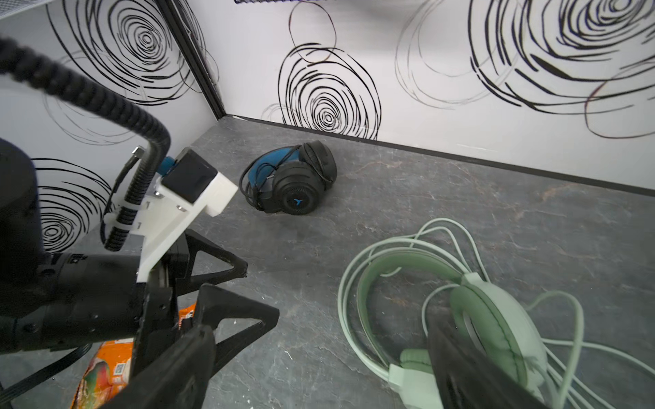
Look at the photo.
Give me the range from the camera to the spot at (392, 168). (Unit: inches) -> approximately 20.2 inches
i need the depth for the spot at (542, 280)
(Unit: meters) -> approximately 0.329 meters
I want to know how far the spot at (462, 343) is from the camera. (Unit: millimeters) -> approximately 76 millimeters
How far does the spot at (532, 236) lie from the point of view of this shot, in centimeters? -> approximately 36.9 centimeters
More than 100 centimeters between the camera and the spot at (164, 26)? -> no
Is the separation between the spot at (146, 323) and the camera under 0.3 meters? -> yes
